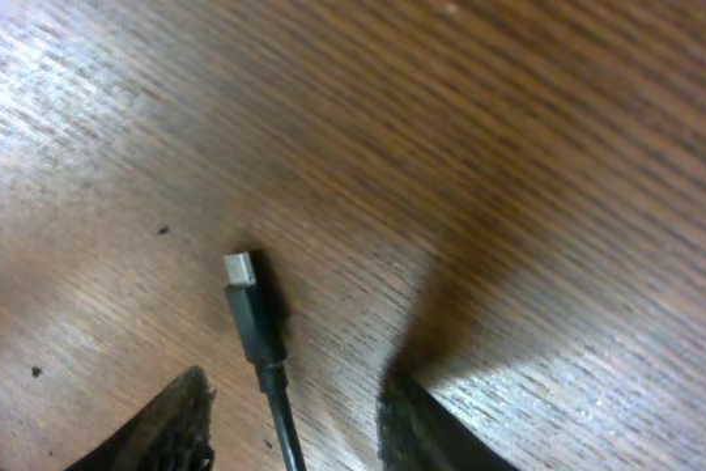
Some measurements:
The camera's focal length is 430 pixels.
to point at the small black connector how must the gripper move in left right and up down
Use a full sentence.
=> Before approaching the small black connector, the arm must first move 0.009 m to the left and 0.017 m up.
Find the distance between the small black connector and the camera. Use a full sentence.
=> The scene depth at the small black connector is 0.090 m.
